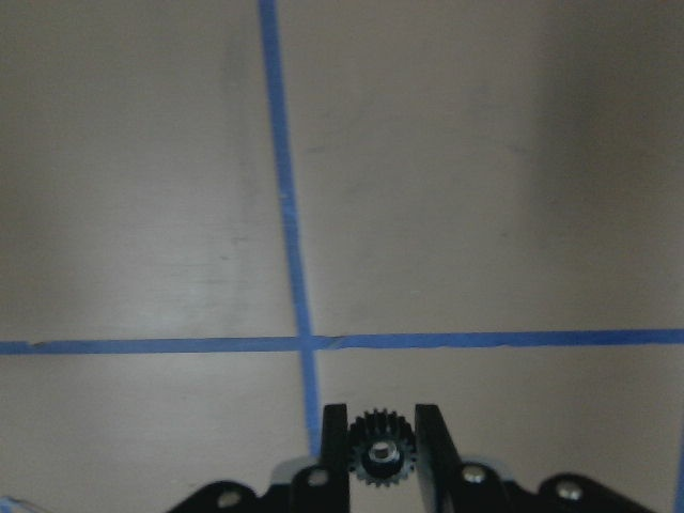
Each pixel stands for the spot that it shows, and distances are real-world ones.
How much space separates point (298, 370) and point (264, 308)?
0.155 ft

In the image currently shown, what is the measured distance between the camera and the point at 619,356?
0.994ft

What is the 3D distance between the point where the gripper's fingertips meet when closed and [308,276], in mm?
158

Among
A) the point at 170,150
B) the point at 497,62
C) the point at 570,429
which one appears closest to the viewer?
the point at 497,62

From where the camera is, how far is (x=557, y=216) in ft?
0.933

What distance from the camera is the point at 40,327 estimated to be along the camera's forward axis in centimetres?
33.3

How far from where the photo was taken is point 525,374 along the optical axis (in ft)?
1.022

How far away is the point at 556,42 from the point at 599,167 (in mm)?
71

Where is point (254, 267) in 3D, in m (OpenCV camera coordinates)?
(-0.055, 0.007, 0.309)

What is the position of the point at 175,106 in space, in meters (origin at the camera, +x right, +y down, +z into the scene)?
(-0.097, -0.087, 0.287)

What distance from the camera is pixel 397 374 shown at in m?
0.319

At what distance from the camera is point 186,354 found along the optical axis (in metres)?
0.329

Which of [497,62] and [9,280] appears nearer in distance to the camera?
[497,62]

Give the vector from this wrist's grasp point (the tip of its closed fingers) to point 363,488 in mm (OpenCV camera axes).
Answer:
(2, 104, 185)

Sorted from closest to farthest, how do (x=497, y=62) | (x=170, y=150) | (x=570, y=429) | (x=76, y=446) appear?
(x=497, y=62), (x=170, y=150), (x=570, y=429), (x=76, y=446)

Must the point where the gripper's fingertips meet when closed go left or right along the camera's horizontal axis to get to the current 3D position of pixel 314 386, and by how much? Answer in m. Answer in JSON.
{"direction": "left", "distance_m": 0.031}

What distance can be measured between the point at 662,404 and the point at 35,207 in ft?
1.348

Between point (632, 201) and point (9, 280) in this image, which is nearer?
point (632, 201)

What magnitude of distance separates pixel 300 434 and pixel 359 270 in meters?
0.123

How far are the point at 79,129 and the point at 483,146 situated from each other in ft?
0.776

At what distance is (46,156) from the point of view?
0.302 metres

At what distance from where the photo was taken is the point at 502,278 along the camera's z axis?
0.297 m

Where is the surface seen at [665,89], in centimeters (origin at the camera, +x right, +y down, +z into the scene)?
(17.0, -8.9, 26.2)

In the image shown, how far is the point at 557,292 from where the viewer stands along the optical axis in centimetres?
29.6

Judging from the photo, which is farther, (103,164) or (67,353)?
(67,353)

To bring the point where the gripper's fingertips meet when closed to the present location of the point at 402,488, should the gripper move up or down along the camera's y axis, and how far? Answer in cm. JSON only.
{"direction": "down", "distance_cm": 10.3}

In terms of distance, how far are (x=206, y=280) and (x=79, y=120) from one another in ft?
0.395
